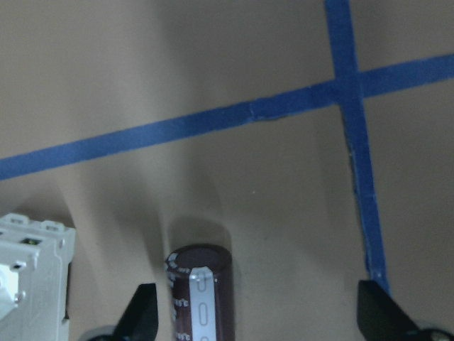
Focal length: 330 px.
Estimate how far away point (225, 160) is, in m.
0.152
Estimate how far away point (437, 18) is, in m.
0.134
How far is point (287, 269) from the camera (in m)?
0.162
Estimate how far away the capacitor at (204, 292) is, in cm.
14.6
